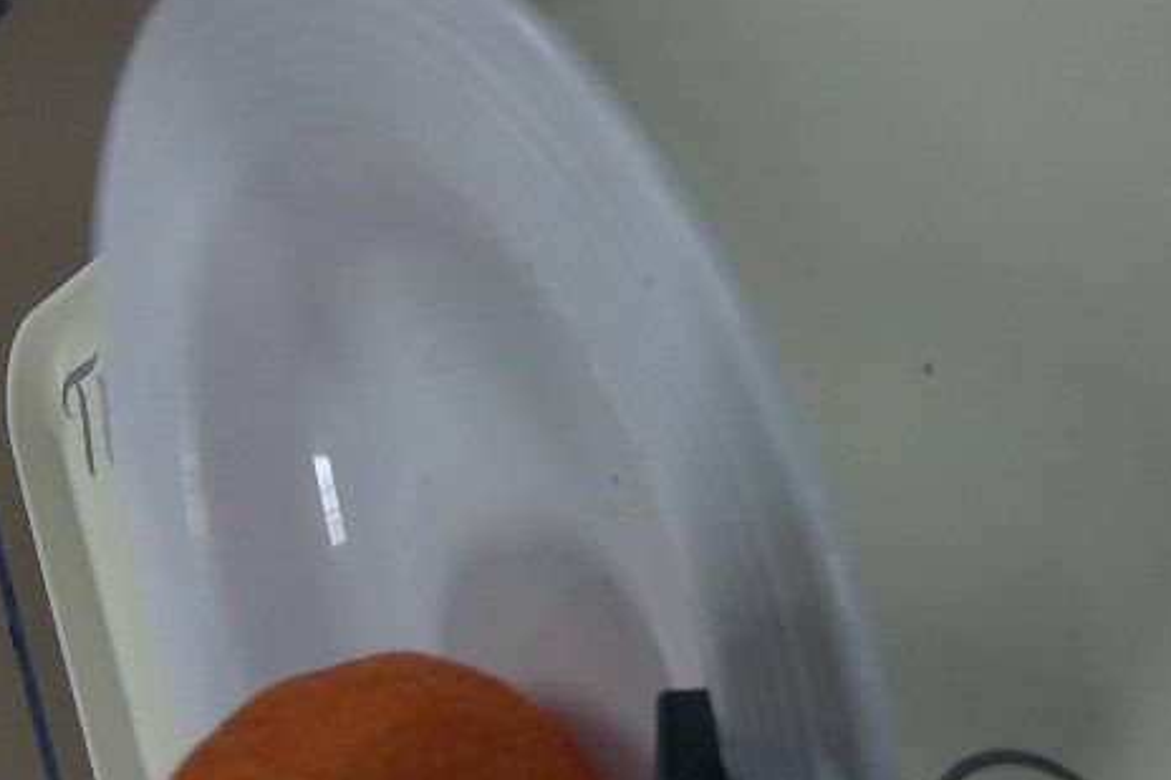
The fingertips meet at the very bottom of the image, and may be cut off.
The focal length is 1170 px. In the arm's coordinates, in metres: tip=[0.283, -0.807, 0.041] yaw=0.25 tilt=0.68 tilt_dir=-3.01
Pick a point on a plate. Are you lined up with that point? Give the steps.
Plate: pixel (447, 400)
Where the gripper would land if it went straight down: (877, 693)
Gap right in the picture ≈ -0.066 m
Gap up in the picture ≈ 0.047 m
Picture right, in the arm's axes = (cos(yaw), sin(yaw)) = (cos(0.25), sin(0.25)) = (0.969, 0.247)
Picture up, in the arm's axes = (-sin(yaw), cos(yaw)) = (-0.247, 0.969)
Move = gap right * picture right + gap up * picture up = -0.066 * (0.969, 0.247) + 0.047 * (-0.247, 0.969) = (-0.076, 0.029) m
Goal = tip + move = (0.283, -0.807) + (-0.076, 0.029) = (0.207, -0.778) m
Distance to move = sqrt((-0.076)^2 + 0.029^2) = 0.081 m
Lined up (within 0.02 m)? 0.081 >= 0.02, so no
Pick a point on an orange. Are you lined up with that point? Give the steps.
Orange: pixel (364, 773)
Where the gripper would land if it went straight down: (877, 693)
Gap right in the picture ≈ -0.046 m
Gap up in the picture ≈ -0.003 m
Picture right, in the arm's axes = (cos(yaw), sin(yaw)) = (cos(0.25), sin(0.25)) = (0.969, 0.247)
Picture up, in the arm's axes = (-sin(yaw), cos(yaw)) = (-0.247, 0.969)
Move = gap right * picture right + gap up * picture up = -0.046 * (0.969, 0.247) + (-0.003) * (-0.247, 0.969) = (-0.044, -0.014) m
Goal = tip + move = (0.283, -0.807) + (-0.044, -0.014) = (0.239, -0.821) m
Distance to move = sqrt((-0.044)^2 + (-0.014)^2) = 0.046 m
Lined up (within 0.02 m)? 0.046 >= 0.02, so no
